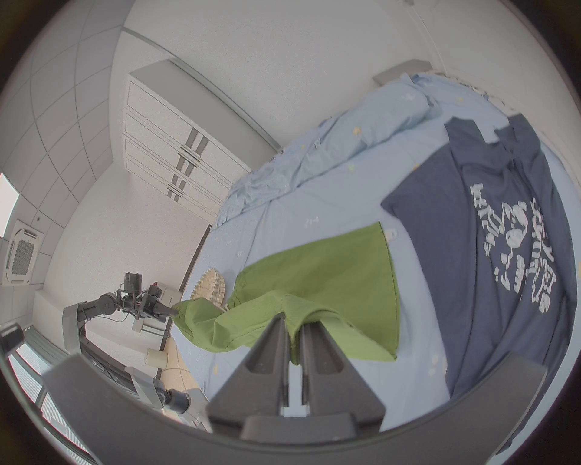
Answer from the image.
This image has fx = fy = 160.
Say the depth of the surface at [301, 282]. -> around 357 mm
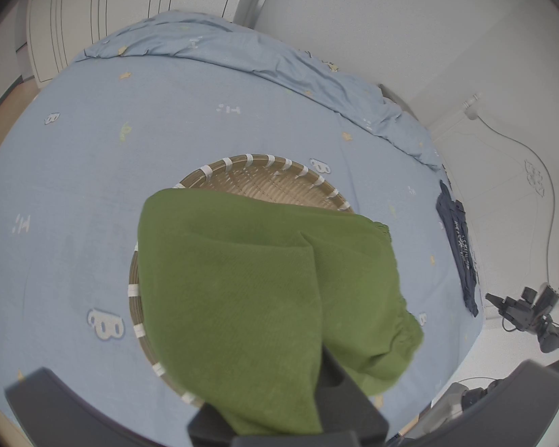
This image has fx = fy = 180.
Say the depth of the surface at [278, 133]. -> around 348 mm
